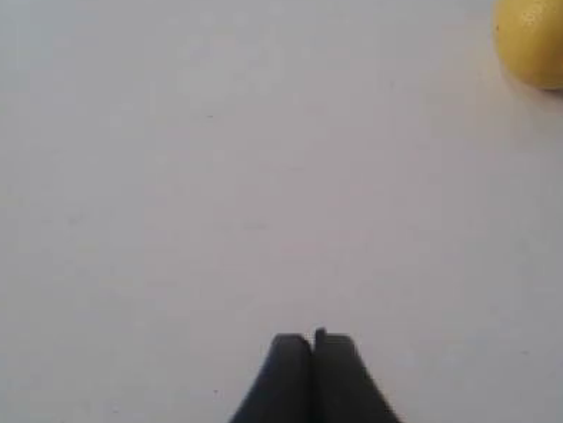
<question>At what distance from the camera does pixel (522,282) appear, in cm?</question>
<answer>25.3 centimeters</answer>
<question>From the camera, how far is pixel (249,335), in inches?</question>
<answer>9.5 inches</answer>
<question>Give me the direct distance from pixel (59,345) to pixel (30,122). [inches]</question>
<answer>4.6 inches</answer>
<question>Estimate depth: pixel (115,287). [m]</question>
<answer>0.256 meters</answer>
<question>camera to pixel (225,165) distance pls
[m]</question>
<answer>0.294 meters</answer>
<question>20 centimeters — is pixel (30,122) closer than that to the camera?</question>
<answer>no</answer>
